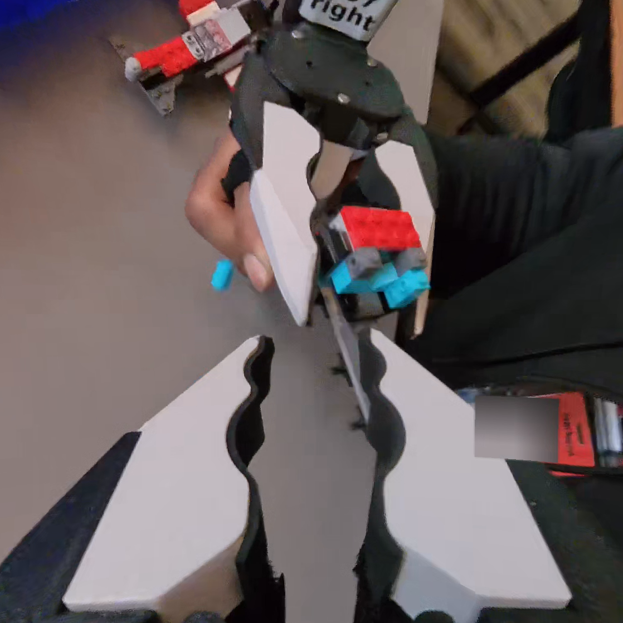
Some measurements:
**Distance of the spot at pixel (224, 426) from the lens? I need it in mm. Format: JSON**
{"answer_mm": 93}

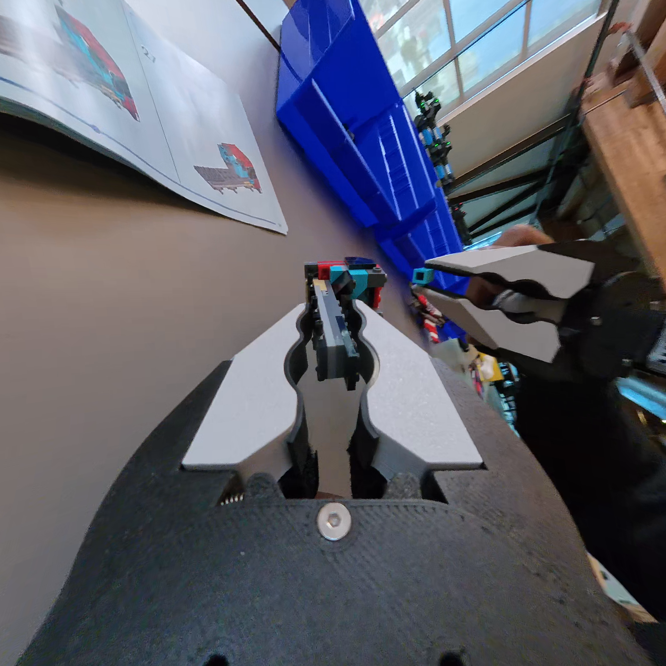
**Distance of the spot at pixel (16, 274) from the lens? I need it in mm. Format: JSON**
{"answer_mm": 91}

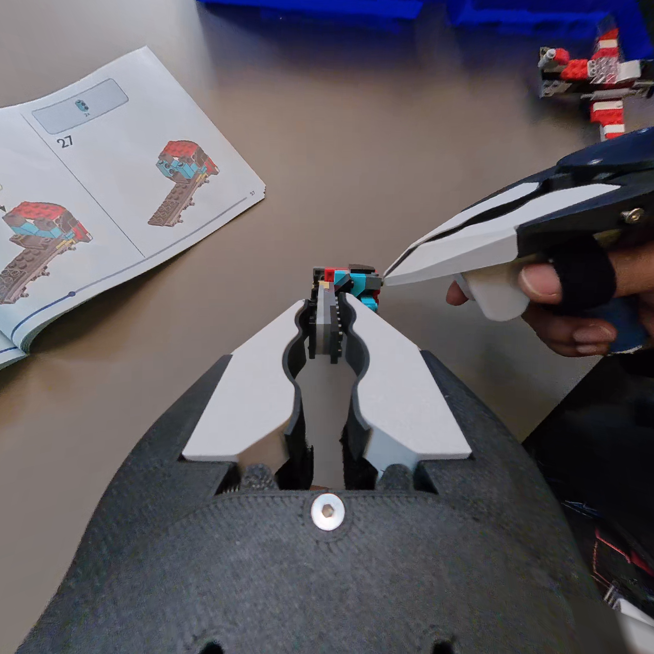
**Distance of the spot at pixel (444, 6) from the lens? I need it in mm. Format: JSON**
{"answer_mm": 256}

